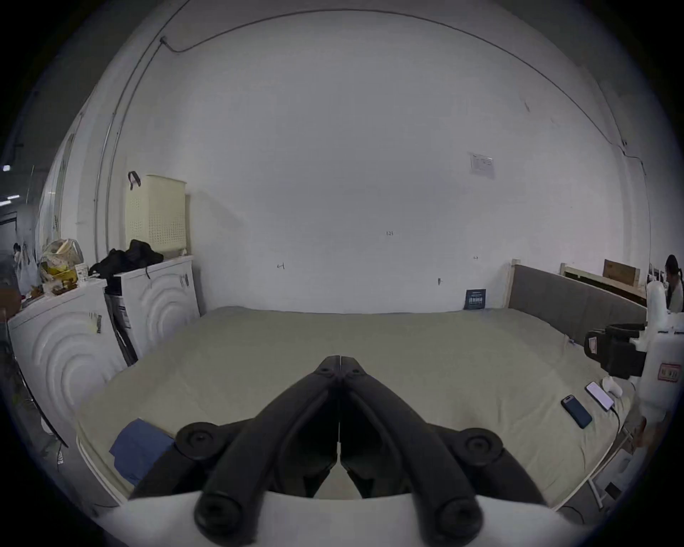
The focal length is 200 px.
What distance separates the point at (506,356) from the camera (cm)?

60.5 cm

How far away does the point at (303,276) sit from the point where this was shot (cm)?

118.8 cm

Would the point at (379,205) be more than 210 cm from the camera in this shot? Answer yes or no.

no

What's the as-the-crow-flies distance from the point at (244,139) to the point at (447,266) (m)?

1.543 m

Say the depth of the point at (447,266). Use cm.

115.9 cm

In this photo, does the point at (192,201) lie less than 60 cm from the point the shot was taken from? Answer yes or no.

no

